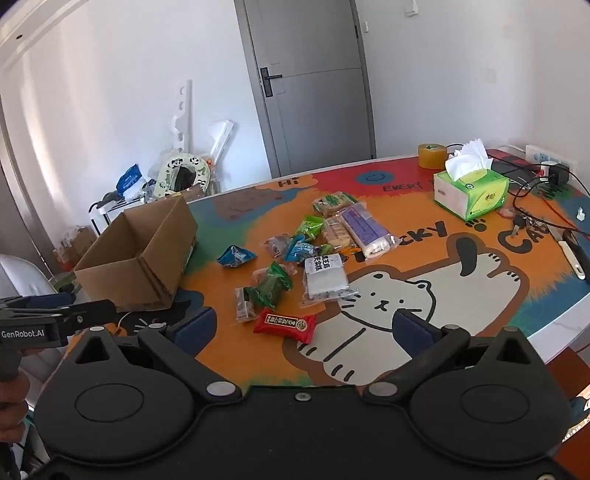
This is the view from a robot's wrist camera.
Question: The surface at (338,43) — depth?
a. 6 feet
b. 3 feet
c. 9 feet
Answer: a.

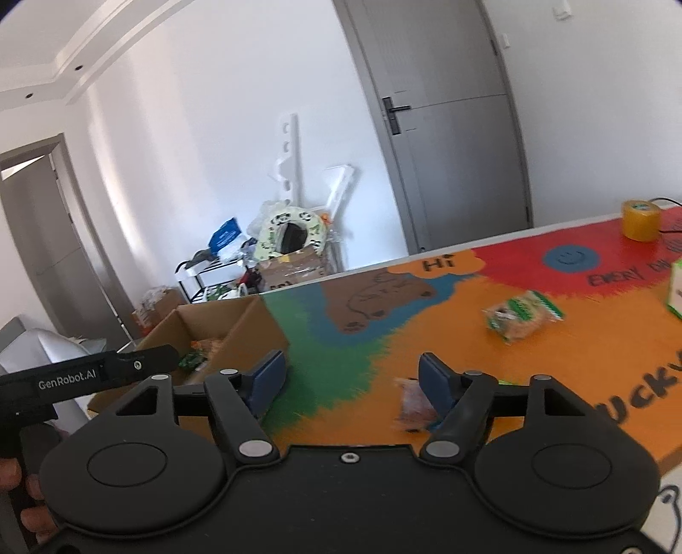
Question: The surface at (568,294) — depth? (Unit: feet) No need to be exact.
Answer: 1 foot.

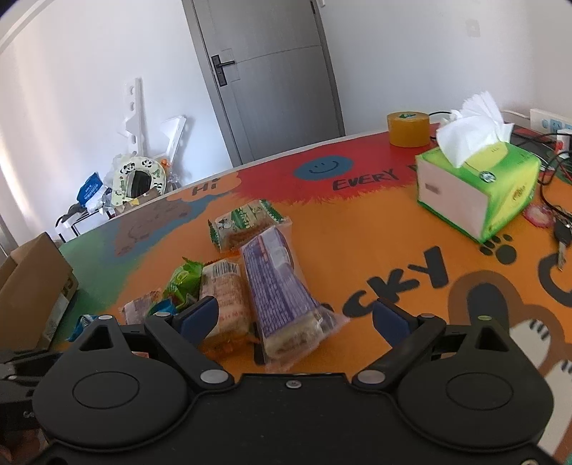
Question: The surface at (159,81) — depth?
a. 3 feet
b. 5 feet
c. 1 foot
d. 2 feet
Answer: b.

